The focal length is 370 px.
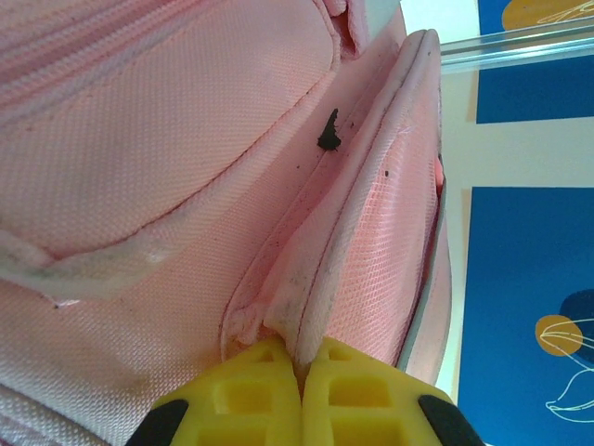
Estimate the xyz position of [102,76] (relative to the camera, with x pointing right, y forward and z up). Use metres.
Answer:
(-0.040, 0.074, 0.030)

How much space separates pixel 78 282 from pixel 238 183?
0.045m

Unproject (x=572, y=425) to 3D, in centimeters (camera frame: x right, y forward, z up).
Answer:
(40.8, 53.7, -30.0)

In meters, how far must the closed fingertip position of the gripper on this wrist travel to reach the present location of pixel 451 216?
0.610

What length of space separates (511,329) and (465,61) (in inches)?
18.15

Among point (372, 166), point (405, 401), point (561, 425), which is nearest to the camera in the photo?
point (405, 401)

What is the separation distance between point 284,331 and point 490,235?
2.034 ft

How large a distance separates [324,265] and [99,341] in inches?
2.01

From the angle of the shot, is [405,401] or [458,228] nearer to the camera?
[405,401]

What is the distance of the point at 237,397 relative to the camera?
0.071 metres

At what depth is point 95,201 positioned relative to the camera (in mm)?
71

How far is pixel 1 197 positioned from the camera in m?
0.063

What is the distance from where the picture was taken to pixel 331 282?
0.085m

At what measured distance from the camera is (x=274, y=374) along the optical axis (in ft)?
0.237

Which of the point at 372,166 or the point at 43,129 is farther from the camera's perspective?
the point at 372,166

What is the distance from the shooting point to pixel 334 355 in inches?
3.17

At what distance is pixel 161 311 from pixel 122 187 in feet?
0.100

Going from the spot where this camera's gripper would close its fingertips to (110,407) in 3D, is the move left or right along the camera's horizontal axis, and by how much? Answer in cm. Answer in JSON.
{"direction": "left", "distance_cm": 4.2}

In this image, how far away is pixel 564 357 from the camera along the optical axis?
0.549 m

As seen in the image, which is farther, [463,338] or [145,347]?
[463,338]

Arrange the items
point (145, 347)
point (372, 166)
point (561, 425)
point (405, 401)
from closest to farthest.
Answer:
point (405, 401) → point (145, 347) → point (372, 166) → point (561, 425)

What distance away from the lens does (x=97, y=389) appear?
0.247ft

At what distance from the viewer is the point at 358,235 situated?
9.6 centimetres

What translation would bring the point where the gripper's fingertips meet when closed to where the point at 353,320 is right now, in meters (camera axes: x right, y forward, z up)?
(0.013, 0.003, 0.009)

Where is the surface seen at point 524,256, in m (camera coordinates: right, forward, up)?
(0.367, 0.584, -0.056)

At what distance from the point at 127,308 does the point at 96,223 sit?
2.0 cm

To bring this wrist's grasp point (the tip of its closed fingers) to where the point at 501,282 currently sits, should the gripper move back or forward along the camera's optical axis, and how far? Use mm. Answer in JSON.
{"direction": "forward", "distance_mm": 503}
